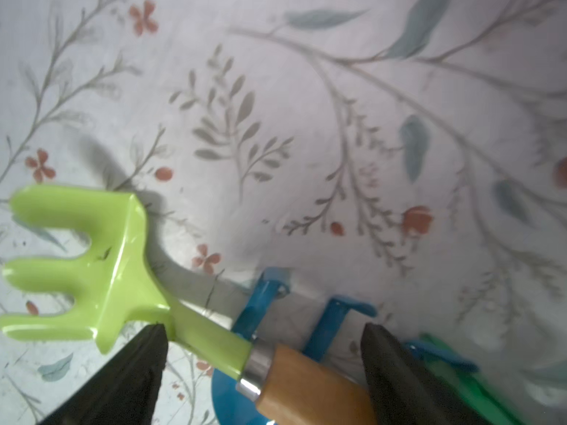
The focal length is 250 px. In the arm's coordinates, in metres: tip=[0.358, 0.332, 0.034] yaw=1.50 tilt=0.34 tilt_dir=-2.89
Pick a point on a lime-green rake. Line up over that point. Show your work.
Lime-green rake: pixel (115, 288)
Going straight down, the gripper lands at: (264, 341)
Offset right in the picture ~ -0.066 m
Offset up in the picture ~ 0.012 m
Picture right, in the arm's axes = (cos(yaw), sin(yaw)) = (cos(1.50), sin(1.50)) = (0.071, 0.997)
Picture up, in the arm's axes = (-sin(yaw), cos(yaw)) = (-0.997, 0.071)
Move = offset right * picture right + offset up * picture up = -0.066 * (0.071, 0.997) + 0.012 * (-0.997, 0.071) = (-0.017, -0.065) m
Target = tip + move = (0.358, 0.332) + (-0.017, -0.065) = (0.341, 0.267) m
Length of the move = sqrt((-0.017)**2 + (-0.065)**2) = 0.067 m
Lined up already (within 0.02 m)? 0.067 >= 0.02, so no
